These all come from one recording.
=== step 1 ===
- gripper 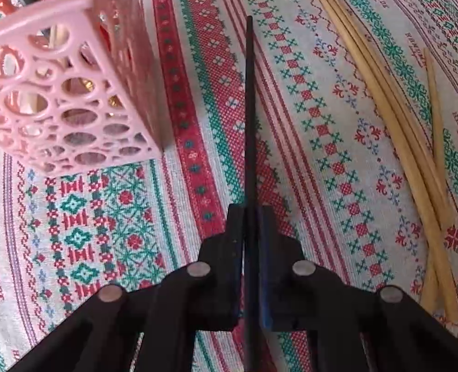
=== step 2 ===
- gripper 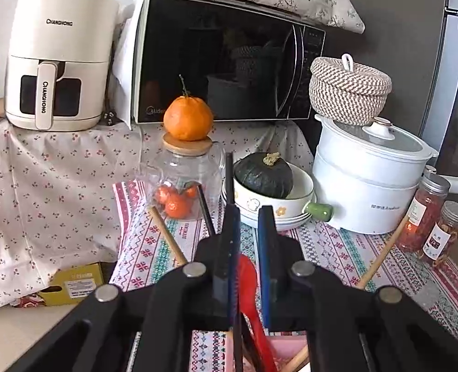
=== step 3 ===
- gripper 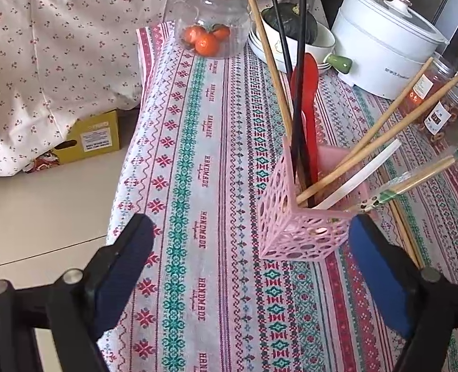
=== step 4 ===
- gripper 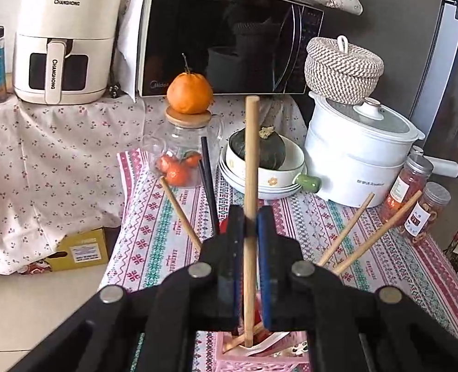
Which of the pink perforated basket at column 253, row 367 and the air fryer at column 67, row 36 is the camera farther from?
It's the air fryer.
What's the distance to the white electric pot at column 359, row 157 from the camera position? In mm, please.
Approximately 455 millimetres.
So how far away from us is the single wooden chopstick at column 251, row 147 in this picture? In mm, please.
Depth: 126 millimetres.
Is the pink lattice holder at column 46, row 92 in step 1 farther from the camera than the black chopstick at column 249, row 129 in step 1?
no
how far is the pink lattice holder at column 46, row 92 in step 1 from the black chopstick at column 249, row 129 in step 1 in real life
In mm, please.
It's about 94 millimetres.
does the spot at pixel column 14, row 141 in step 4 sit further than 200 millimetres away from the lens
yes
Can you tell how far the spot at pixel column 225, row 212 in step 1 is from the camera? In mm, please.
Roughly 129 millimetres.
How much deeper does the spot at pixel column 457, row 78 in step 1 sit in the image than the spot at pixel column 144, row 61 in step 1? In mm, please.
About 31 millimetres further away.
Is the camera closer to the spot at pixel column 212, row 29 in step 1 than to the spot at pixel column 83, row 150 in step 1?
no
